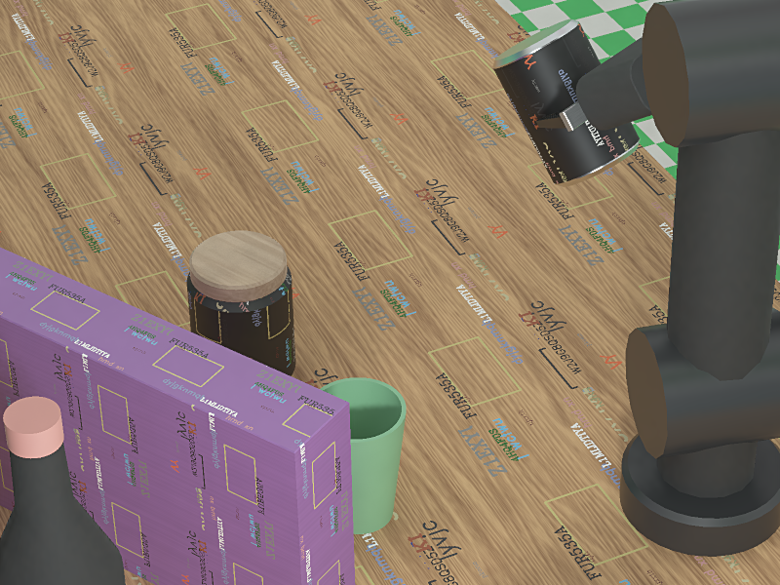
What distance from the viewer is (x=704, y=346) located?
4.783ft

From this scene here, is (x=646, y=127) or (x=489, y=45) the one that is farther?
(x=646, y=127)

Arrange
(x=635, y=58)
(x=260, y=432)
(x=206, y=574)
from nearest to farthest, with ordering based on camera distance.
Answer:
(x=260, y=432), (x=206, y=574), (x=635, y=58)

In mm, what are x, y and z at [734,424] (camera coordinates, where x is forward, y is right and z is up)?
(1480, 222, -85)

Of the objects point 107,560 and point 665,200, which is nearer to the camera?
point 107,560

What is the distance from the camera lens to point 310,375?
5.553 ft

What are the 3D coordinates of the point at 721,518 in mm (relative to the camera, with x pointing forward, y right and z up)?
(1517, 219, -149)

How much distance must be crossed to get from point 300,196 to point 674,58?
0.59 metres

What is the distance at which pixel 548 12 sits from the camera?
3.40 metres

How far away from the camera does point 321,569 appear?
4.726 feet

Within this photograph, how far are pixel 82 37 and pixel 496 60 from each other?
48.9cm

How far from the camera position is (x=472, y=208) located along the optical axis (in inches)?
73.07

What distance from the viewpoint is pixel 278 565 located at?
56.24 inches

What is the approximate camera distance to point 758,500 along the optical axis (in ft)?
5.02

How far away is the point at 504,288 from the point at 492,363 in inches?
3.59

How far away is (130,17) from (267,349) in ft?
1.83

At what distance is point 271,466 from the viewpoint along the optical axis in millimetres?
1378
